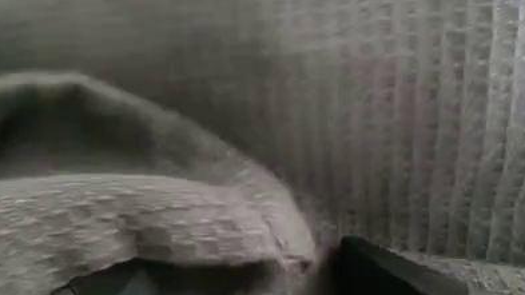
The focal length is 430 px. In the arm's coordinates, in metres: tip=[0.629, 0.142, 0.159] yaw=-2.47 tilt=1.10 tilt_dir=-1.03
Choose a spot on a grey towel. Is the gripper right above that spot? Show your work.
Grey towel: pixel (183, 235)
Spot straight below the gripper: (257, 249)
Error right in the image ≈ -0.022 m
Error up in the image ≈ -0.012 m (measured parallel to the ground, though from here the point appears above the landing spot)
Image right, in the arm's axes = (cos(yaw), sin(yaw)) = (cos(-2.47), sin(-2.47)) = (-0.783, -0.622)
Image up, in the arm's axes = (-sin(yaw), cos(yaw)) = (0.622, -0.783)
Move = error right × image right + error up × image up = -0.022 × (-0.783, -0.622) + (-0.012) × (0.622, -0.783) = (0.010, 0.023) m
New position = tip + move = (0.629, 0.142) + (0.010, 0.023) = (0.639, 0.165) m
Distance to move = √(0.010² + 0.023²) = 0.025 m
Lined up (within 0.02 m)? 0.025 ≥ 0.02, so no
